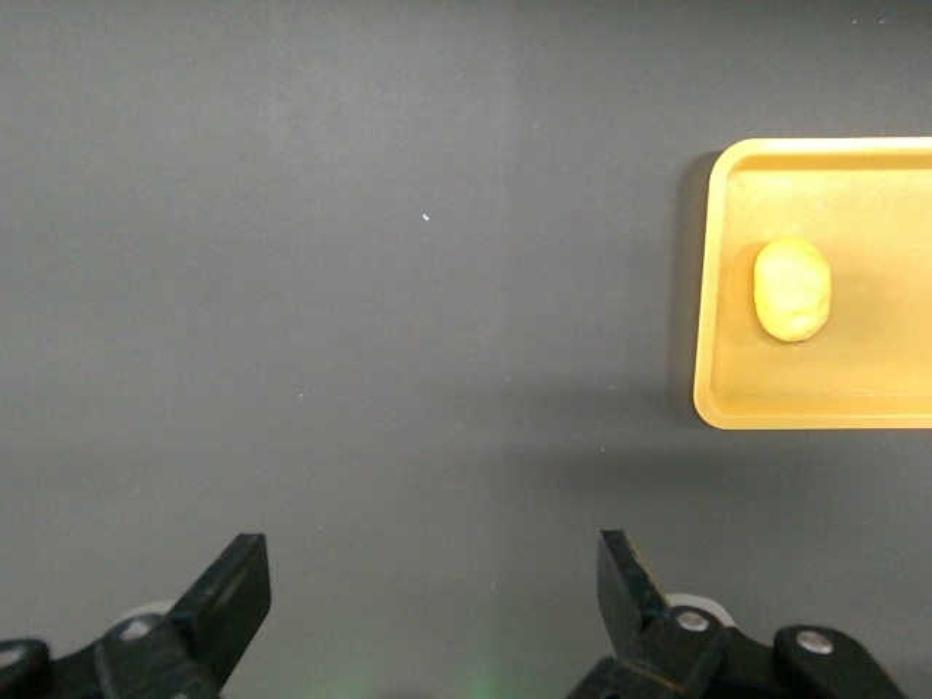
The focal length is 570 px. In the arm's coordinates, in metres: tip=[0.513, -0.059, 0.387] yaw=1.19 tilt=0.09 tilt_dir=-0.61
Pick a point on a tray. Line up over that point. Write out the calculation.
Tray: at (709, 291)
Going straight down, the gripper lands at: (468, 346)
Gap right in the picture: about 0.221 m
Gap up in the picture: about 0.053 m
Picture right, in the arm's axes = (cos(yaw), sin(yaw)) = (cos(1.19), sin(1.19)) = (0.372, 0.928)
Picture up, in the arm's axes = (-sin(yaw), cos(yaw)) = (-0.928, 0.372)
Move = gap right * picture right + gap up * picture up = 0.221 * (0.372, 0.928) + 0.053 * (-0.928, 0.372) = (0.033, 0.225) m
Goal = tip + move = (0.513, -0.059) + (0.033, 0.225) = (0.546, 0.166) m
Distance to move = sqrt(0.033^2 + 0.225^2) = 0.227 m
Lined up to begin with (within 0.02 m)? 0.227 >= 0.02, so no
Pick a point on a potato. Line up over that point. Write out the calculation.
Potato: at (794, 289)
Going straight down, the gripper lands at: (468, 346)
Gap right in the picture: about 0.282 m
Gap up in the picture: about 0.057 m
Picture right, in the arm's axes = (cos(yaw), sin(yaw)) = (cos(1.19), sin(1.19)) = (0.372, 0.928)
Picture up, in the arm's axes = (-sin(yaw), cos(yaw)) = (-0.928, 0.372)
Move = gap right * picture right + gap up * picture up = 0.282 * (0.372, 0.928) + 0.057 * (-0.928, 0.372) = (0.052, 0.283) m
Goal = tip + move = (0.513, -0.059) + (0.052, 0.283) = (0.565, 0.224) m
Distance to move = sqrt(0.052^2 + 0.283^2) = 0.288 m
Lined up to begin with (within 0.02 m)? 0.288 >= 0.02, so no
